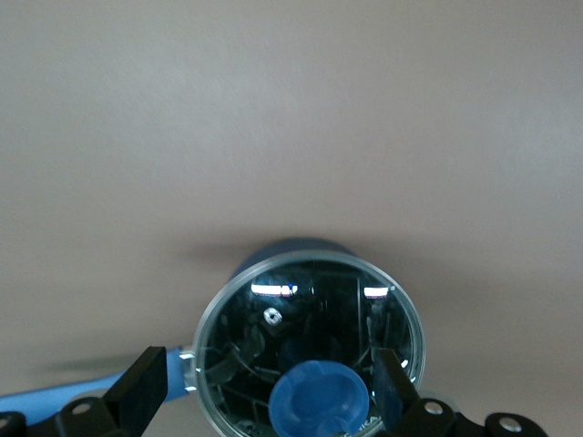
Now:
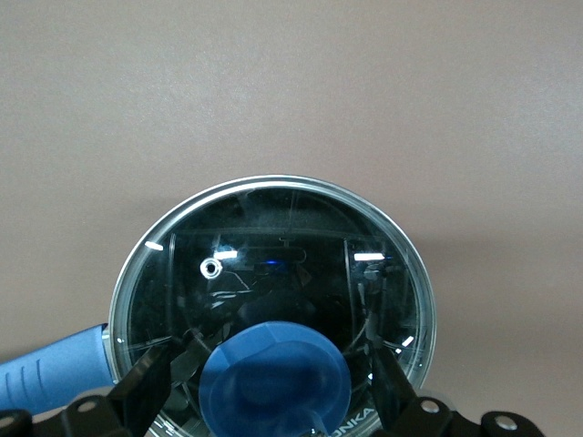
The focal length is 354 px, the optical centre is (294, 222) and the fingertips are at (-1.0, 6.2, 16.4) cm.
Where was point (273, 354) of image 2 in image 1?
[319, 381]
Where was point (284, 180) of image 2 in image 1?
[315, 253]
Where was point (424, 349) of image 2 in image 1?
[416, 368]
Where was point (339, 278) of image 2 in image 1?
[351, 313]
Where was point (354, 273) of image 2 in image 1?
[364, 309]
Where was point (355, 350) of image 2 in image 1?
[362, 369]
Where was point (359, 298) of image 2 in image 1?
[366, 329]
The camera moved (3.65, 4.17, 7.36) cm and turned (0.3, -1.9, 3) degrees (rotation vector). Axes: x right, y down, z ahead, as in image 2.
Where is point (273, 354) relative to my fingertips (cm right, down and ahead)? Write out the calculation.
Same point in image 1: (319, 381)
Lens distortion: small
With the camera's turn undone = (319, 381) rotated by (-0.3, 1.9, -3) degrees = (339, 382)
Parallax in x = 339 - 273 = 66 px
Pixels from centre = 339 - 294 = 45 px
Depth = (focal length * move right - pixels from centre * move ahead) / parallax = (354 * 3.65 - 45 * 7.36) / 66 = (1292.1 - 331.2) / 66 = 960.9 / 66 = 14.6 cm
Right of the camera = (x - centre x) * depth / focal length = (273 - 294) * 14.6 / 354 = -0.9 cm
Down from the camera = (y - centre y) * depth / focal length = (354 - 222) * 14.6 / 354 = 5.4 cm
Offset = (right, down, depth) - fingertips = (-0.9, 5.4, 14.6) - (-1.0, 6.2, 16.4) = (0.1, -0.8, -1.8) cm
Is that point where the fingertips would close? yes
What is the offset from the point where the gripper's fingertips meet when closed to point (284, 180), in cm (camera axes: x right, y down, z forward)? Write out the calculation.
Same point in image 1: (315, 253)
Lens distortion: small
With the camera's turn undone = (315, 253) rotated by (-0.3, 1.9, -3) degrees = (328, 253)
Parallax in y = 253 - 180 = 73 px
Pixels from centre = 253 - 222 = 31 px
Depth = (focal length * move down - pixels from centre * move ahead) / parallax = (354 * 4.17 - 31 * 7.36) / 73 = (1476.18 - 228.16) / 73 = 1248.02 / 73 = 17.1 cm
Right of the camera = (x - centre x) * depth / focal length = (284 - 294) * 17.1 / 354 = -0.5 cm
Down from the camera = (y - centre y) * depth / focal length = (180 - 222) * 17.1 / 354 = -2.0 cm
Offset = (right, down, depth) - fingertips = (-0.5, -2.0, 17.1) - (-1.0, 6.2, 16.4) = (0.5, -8.2, 0.7) cm
Is that point where the fingertips would close? no
